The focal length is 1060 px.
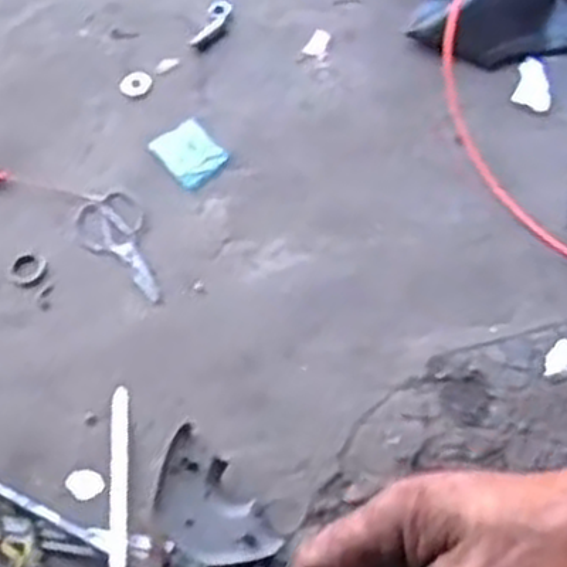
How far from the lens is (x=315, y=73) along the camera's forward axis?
6.056 ft

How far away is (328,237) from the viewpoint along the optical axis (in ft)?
5.586

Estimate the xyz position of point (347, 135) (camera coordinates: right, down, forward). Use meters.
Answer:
(0.108, -0.249, 1.774)

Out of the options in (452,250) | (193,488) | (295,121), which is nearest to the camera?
(193,488)

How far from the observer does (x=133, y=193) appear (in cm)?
175.9

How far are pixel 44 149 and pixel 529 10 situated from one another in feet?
2.845

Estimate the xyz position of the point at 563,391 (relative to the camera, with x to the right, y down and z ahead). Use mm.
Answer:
(401, 155, 1511)

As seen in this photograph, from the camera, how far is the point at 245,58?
1903 mm

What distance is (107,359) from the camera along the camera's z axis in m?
1.619

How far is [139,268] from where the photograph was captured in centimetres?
168.1

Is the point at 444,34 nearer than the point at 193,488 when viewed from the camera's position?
No

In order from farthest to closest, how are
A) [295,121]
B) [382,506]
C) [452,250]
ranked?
[295,121]
[452,250]
[382,506]

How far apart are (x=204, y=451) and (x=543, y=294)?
0.544 metres

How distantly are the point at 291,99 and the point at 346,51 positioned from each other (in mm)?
129

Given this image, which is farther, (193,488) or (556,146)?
(556,146)

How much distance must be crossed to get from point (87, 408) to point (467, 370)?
21.85 inches

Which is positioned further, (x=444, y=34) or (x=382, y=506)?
(x=444, y=34)

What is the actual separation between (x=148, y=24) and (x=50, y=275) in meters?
0.529

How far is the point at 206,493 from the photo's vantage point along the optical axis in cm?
146.8

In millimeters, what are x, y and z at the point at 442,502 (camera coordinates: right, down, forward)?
(57, 77, 379)

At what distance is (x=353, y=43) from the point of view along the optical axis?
184.3cm

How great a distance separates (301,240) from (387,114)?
0.866 feet

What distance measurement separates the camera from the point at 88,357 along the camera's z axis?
1625 millimetres
